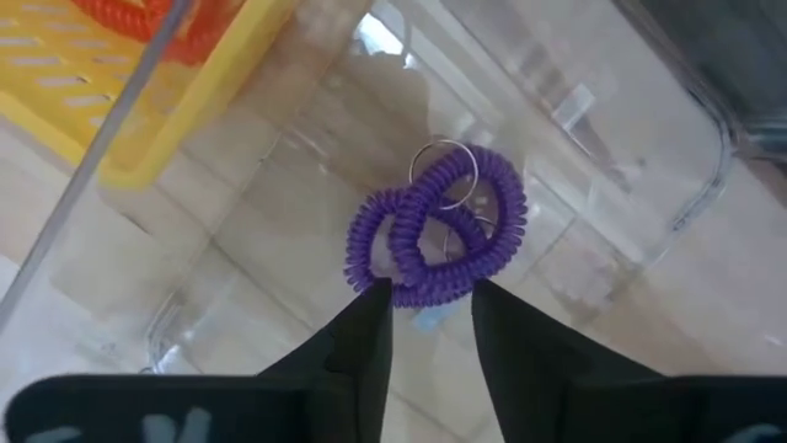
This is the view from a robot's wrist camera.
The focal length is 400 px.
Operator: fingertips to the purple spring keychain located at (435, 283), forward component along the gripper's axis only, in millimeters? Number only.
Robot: 28
